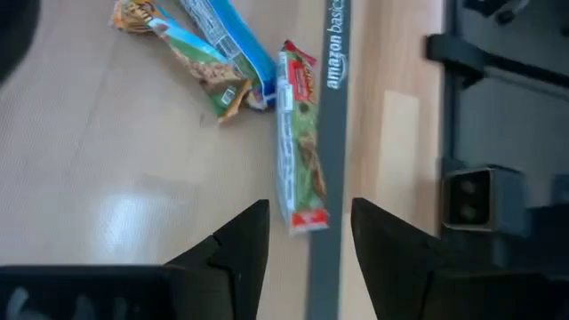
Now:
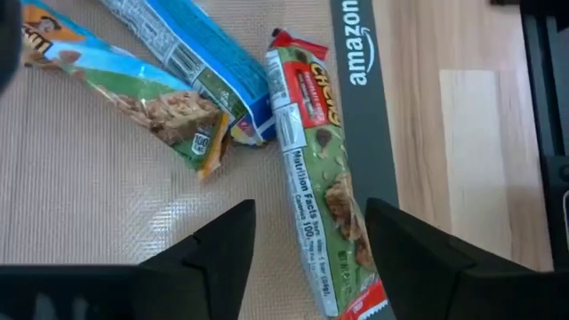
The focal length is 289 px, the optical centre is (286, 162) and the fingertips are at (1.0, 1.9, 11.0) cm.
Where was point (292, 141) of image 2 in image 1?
[285, 106]
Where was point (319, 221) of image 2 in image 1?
[292, 156]
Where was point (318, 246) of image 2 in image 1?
[289, 170]
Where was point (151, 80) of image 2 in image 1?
[206, 52]
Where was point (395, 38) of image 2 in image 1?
[360, 65]
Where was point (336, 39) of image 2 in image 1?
[323, 57]
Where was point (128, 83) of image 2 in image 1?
[192, 50]
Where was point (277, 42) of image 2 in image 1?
[286, 47]
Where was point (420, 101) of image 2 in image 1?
[369, 107]
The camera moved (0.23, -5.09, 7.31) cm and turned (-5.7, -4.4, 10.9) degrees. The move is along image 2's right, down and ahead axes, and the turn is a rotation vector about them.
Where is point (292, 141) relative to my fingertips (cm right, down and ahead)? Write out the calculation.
In image 1: (285, 106)
Lens distortion: small
Corrected for the turn = (285, 106) rotated by (5.7, 4.4, -10.9) degrees = (294, 75)
Parallax in y = 75 - 141 = -66 px
Pixels from centre = 75 - 162 = -87 px
Depth = (focal length × move down - pixels from centre × move ahead) / parallax = (289 × (-5.09) - (-87) × 7.31) / (-66) = (-1471.01 - (-635.97)) / (-66) = -835.04 / (-66) = 12.7 cm
Right of the camera = (x - centre x) × depth / focal length = (292 - 286) × 12.7 / 289 = 0.3 cm
Down from the camera = (y - centre y) × depth / focal length = (141 - 162) × 12.7 / 289 = -0.9 cm
Offset = (right, down, depth) - fingertips = (0.3, -0.9, 12.7) - (1.0, 1.9, 11.0) = (-0.7, -2.8, 1.7) cm
Between the fingers? no
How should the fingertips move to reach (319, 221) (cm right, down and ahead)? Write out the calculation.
In image 1: (292, 156)
Lens distortion: small
Corrected for the turn = (292, 156) rotated by (5.7, 4.4, -10.9) degrees = (310, 124)
Parallax in y = 124 - 221 = -97 px
Pixels from centre = 124 - 162 = -38 px
Depth = (focal length × move down - pixels from centre × move ahead) / parallax = (289 × (-5.09) - (-38) × 7.31) / (-97) = (-1471.01 - (-277.78)) / (-97) = -1193.23 / (-97) = 12.3 cm
Right of the camera = (x - centre x) × depth / focal length = (319 - 286) × 12.3 / 289 = 1.4 cm
Down from the camera = (y - centre y) × depth / focal length = (221 - 162) × 12.3 / 289 = 2.5 cm
Offset = (right, down, depth) - fingertips = (1.4, 2.5, 12.3) - (1.0, 1.9, 11.0) = (0.4, 0.6, 1.3) cm
Between the fingers? maybe
